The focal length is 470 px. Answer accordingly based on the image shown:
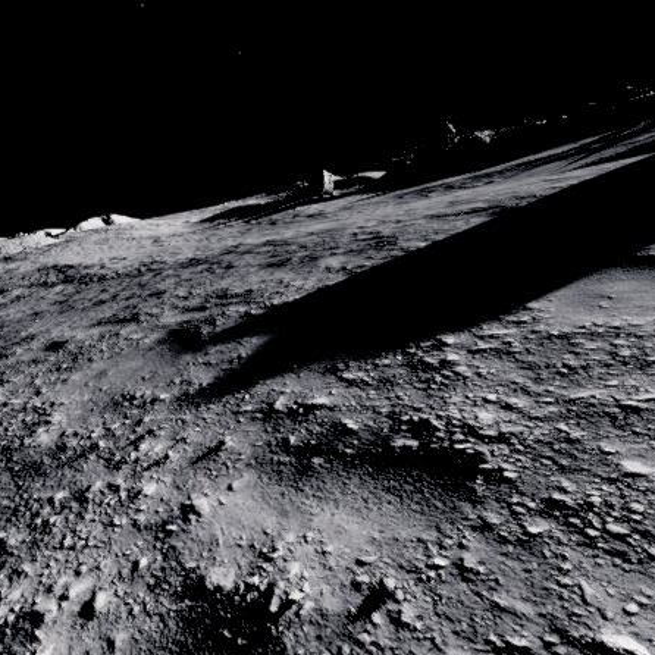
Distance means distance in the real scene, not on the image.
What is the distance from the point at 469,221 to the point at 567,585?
7593 mm

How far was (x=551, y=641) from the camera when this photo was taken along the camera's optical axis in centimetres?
129

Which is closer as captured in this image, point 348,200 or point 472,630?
point 472,630

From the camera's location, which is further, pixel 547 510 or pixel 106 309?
pixel 106 309

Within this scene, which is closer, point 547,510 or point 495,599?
point 495,599

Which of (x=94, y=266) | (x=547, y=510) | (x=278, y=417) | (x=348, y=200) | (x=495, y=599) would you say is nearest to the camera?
(x=495, y=599)

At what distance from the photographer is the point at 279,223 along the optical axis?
90.0 ft

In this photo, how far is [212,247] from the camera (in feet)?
67.1

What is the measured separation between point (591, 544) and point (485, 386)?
1.10 metres

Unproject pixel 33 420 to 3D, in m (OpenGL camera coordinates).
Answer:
(-2.33, -0.73, -3.51)

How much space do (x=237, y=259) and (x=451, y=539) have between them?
10.7m

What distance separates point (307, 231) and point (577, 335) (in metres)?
14.6

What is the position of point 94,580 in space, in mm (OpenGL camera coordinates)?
(-894, -962, -1757)

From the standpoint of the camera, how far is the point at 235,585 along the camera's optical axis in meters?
1.63

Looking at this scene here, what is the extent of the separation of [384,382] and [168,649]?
1.79 meters

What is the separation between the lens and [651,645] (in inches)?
49.2

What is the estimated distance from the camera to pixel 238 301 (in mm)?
6150

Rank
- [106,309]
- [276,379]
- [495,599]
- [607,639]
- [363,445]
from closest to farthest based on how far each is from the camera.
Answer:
[607,639] → [495,599] → [363,445] → [276,379] → [106,309]

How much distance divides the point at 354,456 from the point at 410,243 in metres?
5.76

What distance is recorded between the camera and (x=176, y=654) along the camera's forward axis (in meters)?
1.41

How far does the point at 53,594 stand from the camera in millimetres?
1727

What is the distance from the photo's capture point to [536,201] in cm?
862

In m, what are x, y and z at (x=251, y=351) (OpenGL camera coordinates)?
(-0.66, -0.20, -3.98)
